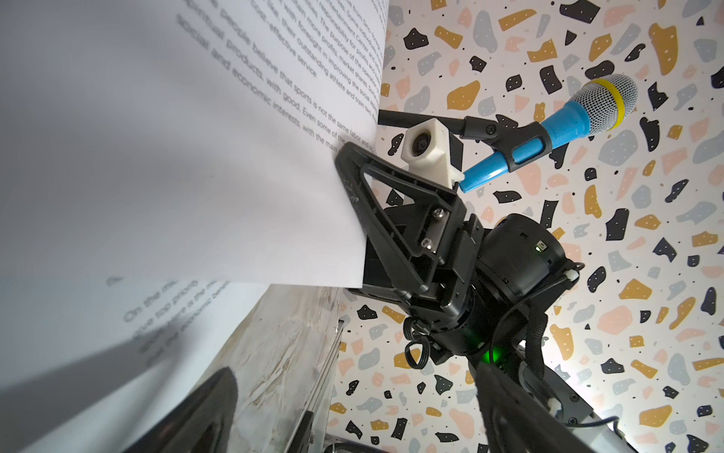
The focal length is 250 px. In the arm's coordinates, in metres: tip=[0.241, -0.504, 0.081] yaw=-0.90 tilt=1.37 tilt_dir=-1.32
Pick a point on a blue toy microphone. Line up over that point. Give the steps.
Blue toy microphone: at (597, 109)
Going straight down, the gripper lands at: (196, 345)
Error right in the image ≈ 0.273 m
Error up in the image ≈ -0.007 m (measured in the arm's xy plane; from this camera angle, the point appears above the landing spot)
Image right, in the arm's axes = (cos(yaw), sin(yaw)) = (cos(-0.90), sin(-0.90)) = (0.622, -0.783)
Image up, in the arm's axes = (-sin(yaw), cos(yaw)) = (0.783, 0.622)
Move = error right · image right + error up · image up = 0.273 · (0.622, -0.783) + (-0.007) · (0.783, 0.622) = (0.164, -0.218) m
Target = tip + move = (0.241, -0.504) + (0.164, -0.218) = (0.405, -0.722) m
Distance to move = √(0.164² + (-0.218)²) = 0.273 m
Lined up before moving (within 0.02 m)? 0.273 ≥ 0.02, so no
